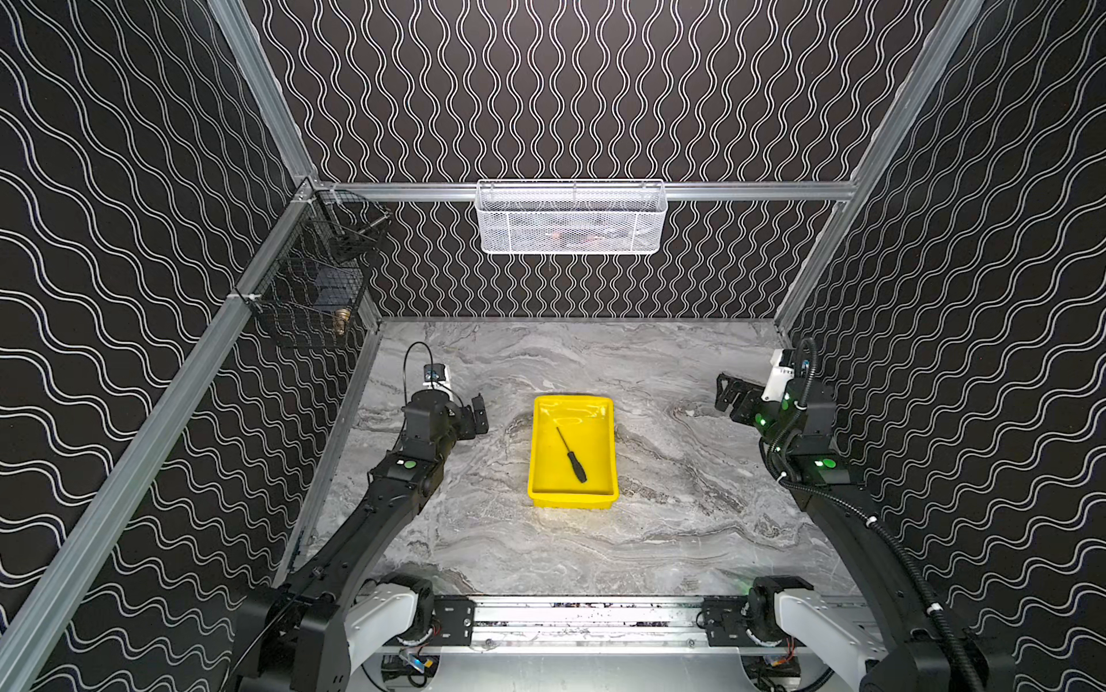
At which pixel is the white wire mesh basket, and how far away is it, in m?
(636, 224), 0.878 m
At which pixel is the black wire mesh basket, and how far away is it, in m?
(309, 276), 0.961 m
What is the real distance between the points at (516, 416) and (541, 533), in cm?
28.3
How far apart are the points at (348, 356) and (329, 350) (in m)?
0.092
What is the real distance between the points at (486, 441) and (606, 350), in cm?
40.5
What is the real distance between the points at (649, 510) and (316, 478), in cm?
74.8
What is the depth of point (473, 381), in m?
1.096
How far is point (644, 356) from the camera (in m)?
1.156
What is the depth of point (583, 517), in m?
0.881
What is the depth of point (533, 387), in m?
1.083
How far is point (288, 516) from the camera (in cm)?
89.1
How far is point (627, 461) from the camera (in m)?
0.959
